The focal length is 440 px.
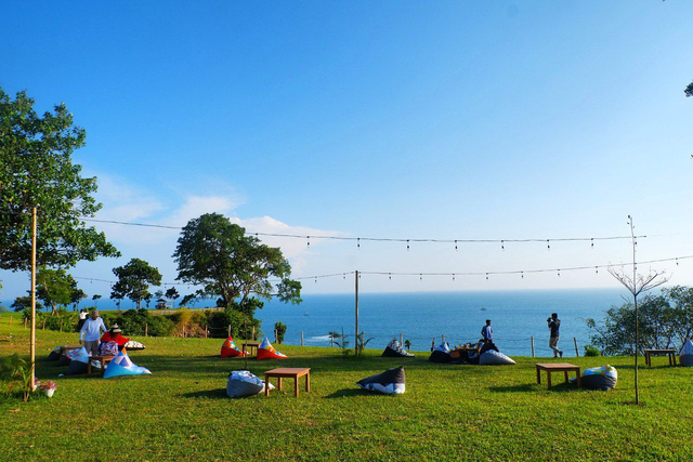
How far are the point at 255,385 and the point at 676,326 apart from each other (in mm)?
35130

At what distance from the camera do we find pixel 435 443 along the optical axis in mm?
6180

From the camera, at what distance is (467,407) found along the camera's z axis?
26.5ft

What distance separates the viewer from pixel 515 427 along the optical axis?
680 centimetres

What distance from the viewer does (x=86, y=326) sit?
13688 millimetres

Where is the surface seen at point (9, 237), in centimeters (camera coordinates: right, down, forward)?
(-1303, 25, 1691)

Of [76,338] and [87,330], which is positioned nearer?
[87,330]

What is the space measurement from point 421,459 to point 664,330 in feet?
118

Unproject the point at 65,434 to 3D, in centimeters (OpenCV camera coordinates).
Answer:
(-438, 317, 682)

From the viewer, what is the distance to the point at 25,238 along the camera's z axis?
17422mm

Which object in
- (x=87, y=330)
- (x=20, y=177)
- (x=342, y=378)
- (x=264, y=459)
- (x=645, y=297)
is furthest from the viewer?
(x=645, y=297)

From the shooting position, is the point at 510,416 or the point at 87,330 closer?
the point at 510,416

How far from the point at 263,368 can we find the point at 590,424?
9.18 meters

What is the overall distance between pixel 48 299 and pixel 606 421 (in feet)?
145

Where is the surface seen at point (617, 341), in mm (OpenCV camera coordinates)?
(20814, 8475, 33594)

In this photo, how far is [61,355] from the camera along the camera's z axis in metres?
14.4

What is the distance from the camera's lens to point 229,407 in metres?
8.24

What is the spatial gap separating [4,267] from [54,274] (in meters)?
13.4

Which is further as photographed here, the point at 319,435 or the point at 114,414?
the point at 114,414

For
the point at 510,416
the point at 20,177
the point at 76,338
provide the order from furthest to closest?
the point at 76,338
the point at 20,177
the point at 510,416

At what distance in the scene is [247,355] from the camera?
16938 mm

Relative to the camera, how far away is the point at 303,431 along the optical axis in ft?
22.2

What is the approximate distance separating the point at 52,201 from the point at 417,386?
15528mm
